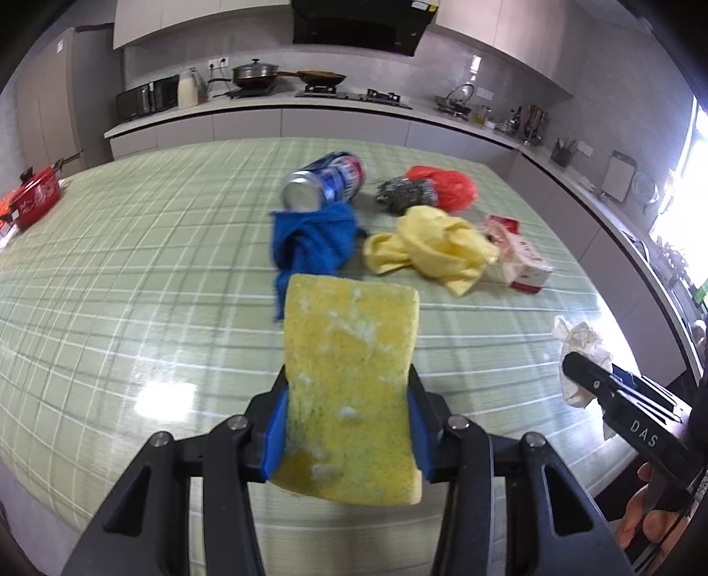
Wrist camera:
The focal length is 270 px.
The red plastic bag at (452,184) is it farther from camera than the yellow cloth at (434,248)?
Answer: yes
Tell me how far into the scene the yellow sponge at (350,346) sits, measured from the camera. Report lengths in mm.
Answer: approximately 108 mm
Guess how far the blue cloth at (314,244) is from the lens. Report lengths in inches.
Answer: approximately 7.8 in
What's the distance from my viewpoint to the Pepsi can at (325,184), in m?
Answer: approximately 0.237 m
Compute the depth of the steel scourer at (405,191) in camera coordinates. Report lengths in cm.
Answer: approximately 29.1 cm
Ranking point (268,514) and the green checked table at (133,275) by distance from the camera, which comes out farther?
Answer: the green checked table at (133,275)
